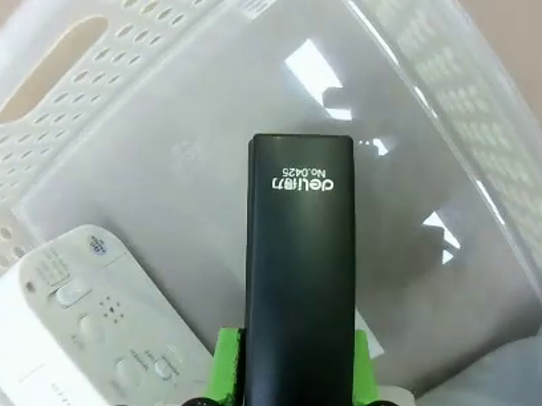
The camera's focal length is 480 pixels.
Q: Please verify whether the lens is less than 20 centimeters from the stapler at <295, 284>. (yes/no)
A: Yes
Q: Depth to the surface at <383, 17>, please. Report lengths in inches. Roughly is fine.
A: 7 inches
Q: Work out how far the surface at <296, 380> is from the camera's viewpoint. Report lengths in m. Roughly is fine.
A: 0.11 meters
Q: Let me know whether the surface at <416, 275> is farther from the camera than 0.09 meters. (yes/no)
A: Yes
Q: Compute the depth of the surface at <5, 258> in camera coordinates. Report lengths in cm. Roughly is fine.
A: 21 centimeters
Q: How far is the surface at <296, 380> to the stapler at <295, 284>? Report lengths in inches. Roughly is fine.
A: 1 inch
